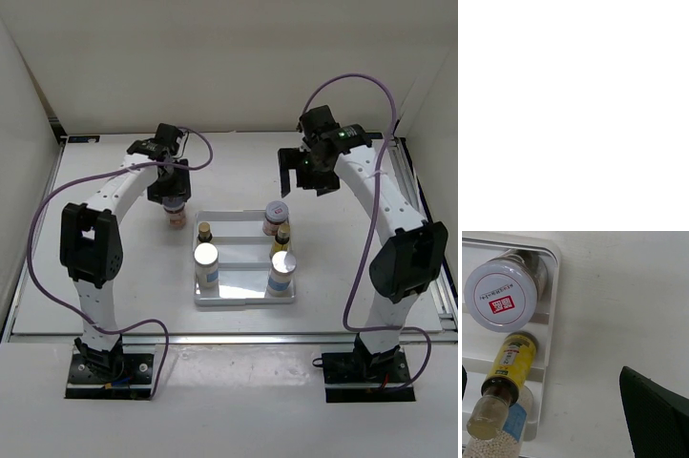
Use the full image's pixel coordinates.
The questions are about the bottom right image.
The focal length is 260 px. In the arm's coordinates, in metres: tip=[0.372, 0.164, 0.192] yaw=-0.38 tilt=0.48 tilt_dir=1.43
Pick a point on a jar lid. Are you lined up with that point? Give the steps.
Jar lid: pixel (501, 296)
Going straight down, the gripper lands at: (566, 295)
Error right in the image ≈ -0.047 m
Error up in the image ≈ 0.022 m
Image right, in the arm's axes = (cos(yaw), sin(yaw)) = (cos(-0.38), sin(-0.38)) = (0.929, -0.371)
Image up, in the arm's axes = (-sin(yaw), cos(yaw)) = (0.371, 0.929)
Move = error right × image right + error up × image up = -0.047 × (0.929, -0.371) + 0.022 × (0.371, 0.929) = (-0.036, 0.038) m
Goal = tip + move = (0.372, 0.164) + (-0.036, 0.038) = (0.336, 0.202) m
Length of the move = √((-0.036)² + 0.038²) = 0.052 m
Lined up (within 0.02 m)? 0.052 ≥ 0.02, so no
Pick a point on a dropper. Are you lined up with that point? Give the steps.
Dropper: pixel (510, 367)
Going straight down, the gripper lands at: (566, 295)
Error right in the image ≈ -0.048 m
Error up in the image ≈ -0.053 m
Image right, in the arm's axes = (cos(yaw), sin(yaw)) = (cos(-0.38), sin(-0.38)) = (0.929, -0.371)
Image up, in the arm's axes = (-sin(yaw), cos(yaw)) = (0.371, 0.929)
Move = error right × image right + error up × image up = -0.048 × (0.929, -0.371) + (-0.053) × (0.371, 0.929) = (-0.064, -0.031) m
Goal = tip + move = (0.372, 0.164) + (-0.064, -0.031) = (0.308, 0.133) m
Length of the move = √((-0.064)² + (-0.031)²) = 0.071 m
Lined up (within 0.02 m)? 0.071 ≥ 0.02, so no
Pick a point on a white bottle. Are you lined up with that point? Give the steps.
White bottle: pixel (496, 451)
Going straight down, the gripper lands at: (566, 295)
Error right in the image ≈ -0.058 m
Error up in the image ≈ -0.136 m
Image right, in the arm's axes = (cos(yaw), sin(yaw)) = (cos(-0.38), sin(-0.38)) = (0.929, -0.371)
Image up, in the arm's axes = (-sin(yaw), cos(yaw)) = (0.371, 0.929)
Move = error right × image right + error up × image up = -0.058 × (0.929, -0.371) + (-0.136) × (0.371, 0.929) = (-0.104, -0.105) m
Goal = tip + move = (0.372, 0.164) + (-0.104, -0.105) = (0.268, 0.059) m
Length of the move = √((-0.104)² + (-0.105)²) = 0.148 m
Lined up (within 0.02 m)? 0.148 ≥ 0.02, so no
